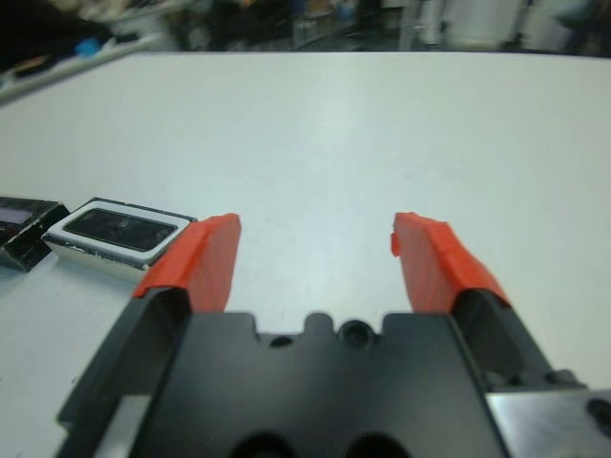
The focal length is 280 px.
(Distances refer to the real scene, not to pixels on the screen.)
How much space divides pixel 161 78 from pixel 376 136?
0.443m

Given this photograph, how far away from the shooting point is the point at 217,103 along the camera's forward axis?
38.9cm

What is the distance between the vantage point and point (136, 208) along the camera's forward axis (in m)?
0.204

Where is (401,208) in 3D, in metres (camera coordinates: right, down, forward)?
(0.062, -0.027, 0.202)

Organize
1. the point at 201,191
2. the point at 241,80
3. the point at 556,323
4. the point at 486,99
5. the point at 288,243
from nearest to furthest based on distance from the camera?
the point at 556,323, the point at 288,243, the point at 201,191, the point at 486,99, the point at 241,80

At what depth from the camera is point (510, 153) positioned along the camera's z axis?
0.773 feet

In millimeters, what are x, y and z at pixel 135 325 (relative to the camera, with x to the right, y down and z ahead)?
(-40, 17, 63)

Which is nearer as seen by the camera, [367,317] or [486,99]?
[367,317]

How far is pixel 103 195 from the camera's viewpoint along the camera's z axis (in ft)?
0.855

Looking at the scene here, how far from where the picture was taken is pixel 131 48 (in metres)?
0.771

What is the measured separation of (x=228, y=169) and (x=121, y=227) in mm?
109

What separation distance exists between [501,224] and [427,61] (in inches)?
13.98

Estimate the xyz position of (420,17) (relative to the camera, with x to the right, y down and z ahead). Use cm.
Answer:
(66.3, -144.0, 176.7)

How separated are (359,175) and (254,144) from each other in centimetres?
12.6

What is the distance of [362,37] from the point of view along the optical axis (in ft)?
7.272

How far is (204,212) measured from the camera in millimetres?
225

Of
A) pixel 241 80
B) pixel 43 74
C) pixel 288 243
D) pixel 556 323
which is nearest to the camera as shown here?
pixel 556 323

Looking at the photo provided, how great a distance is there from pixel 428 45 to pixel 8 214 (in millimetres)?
2433

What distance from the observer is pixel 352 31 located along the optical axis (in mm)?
2204

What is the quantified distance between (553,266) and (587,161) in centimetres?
13.0

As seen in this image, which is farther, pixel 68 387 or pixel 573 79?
pixel 573 79

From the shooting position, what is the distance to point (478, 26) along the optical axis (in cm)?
197.6

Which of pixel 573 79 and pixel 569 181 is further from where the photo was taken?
pixel 573 79
